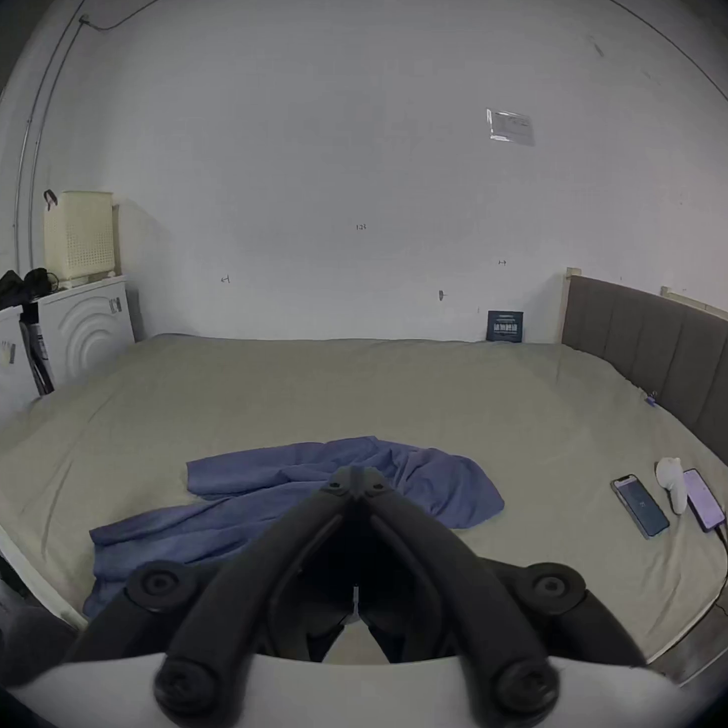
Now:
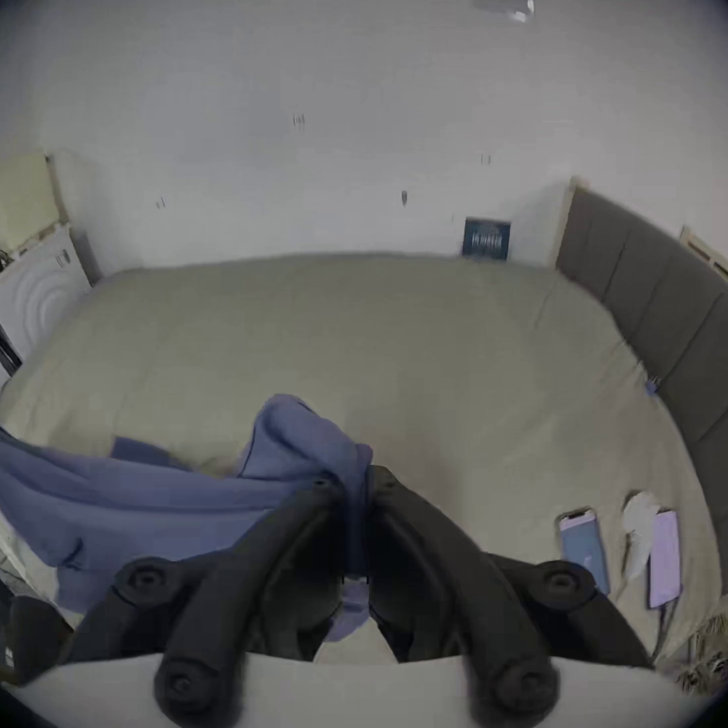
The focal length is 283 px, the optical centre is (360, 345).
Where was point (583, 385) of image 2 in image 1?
[601, 408]
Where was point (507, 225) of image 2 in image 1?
[520, 314]
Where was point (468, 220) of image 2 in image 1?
[490, 313]
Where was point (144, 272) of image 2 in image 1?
[198, 338]
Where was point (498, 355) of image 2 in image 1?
[535, 398]
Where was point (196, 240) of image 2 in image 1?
[253, 318]
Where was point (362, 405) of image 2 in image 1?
[449, 432]
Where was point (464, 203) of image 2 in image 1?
[485, 298]
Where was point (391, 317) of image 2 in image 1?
[449, 380]
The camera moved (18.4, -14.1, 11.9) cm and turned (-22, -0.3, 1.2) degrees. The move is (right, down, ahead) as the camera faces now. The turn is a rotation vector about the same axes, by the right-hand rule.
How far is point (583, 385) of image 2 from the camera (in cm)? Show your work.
In image 1: (601, 408)
Lens distortion: too large to triangulate
Depth by eye ≈ 43.3 cm
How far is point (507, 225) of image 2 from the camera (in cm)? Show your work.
In image 1: (520, 314)
Lens distortion: too large to triangulate
Depth by eye ≈ 89.1 cm
